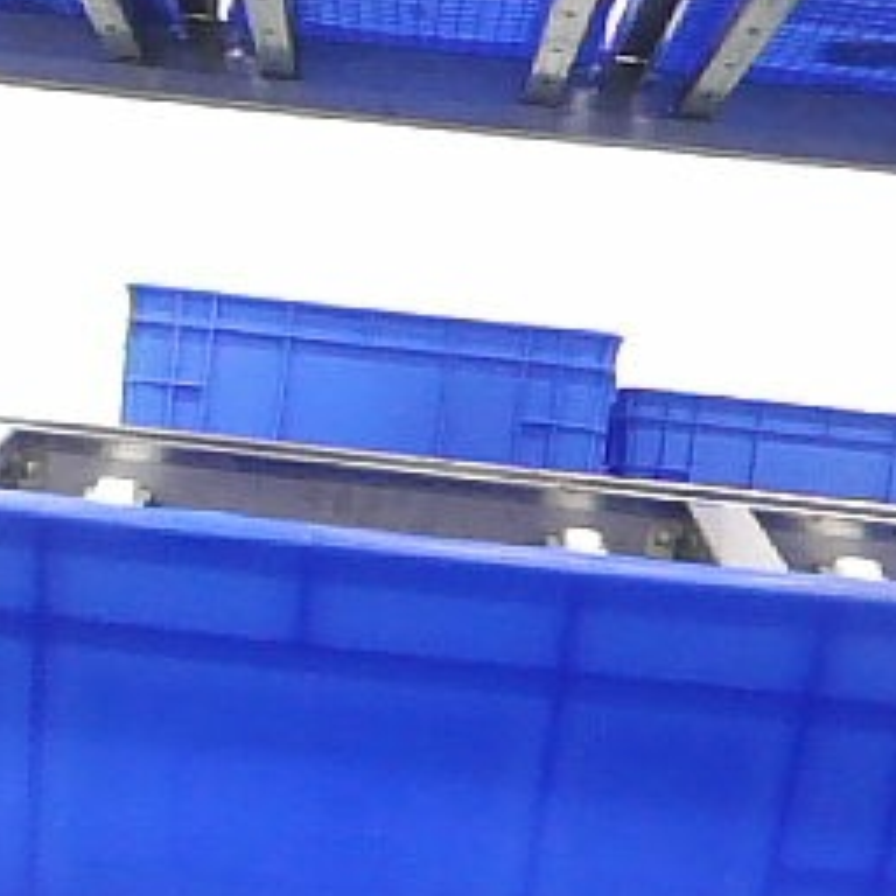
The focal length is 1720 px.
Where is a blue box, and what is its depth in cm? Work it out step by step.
Pixel: (215, 362)
Edges: (128, 353), (612, 405)
Apparent size = √((612 - 128)² + (405 - 353)²) = 487 px
True size ≈ 42.4 cm
Distance = focal length · true size / apparent size = 1720 · 42.4 / 487 = 149.7 cm
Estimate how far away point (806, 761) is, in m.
0.46
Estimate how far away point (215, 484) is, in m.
1.13
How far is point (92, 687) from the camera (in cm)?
46.2
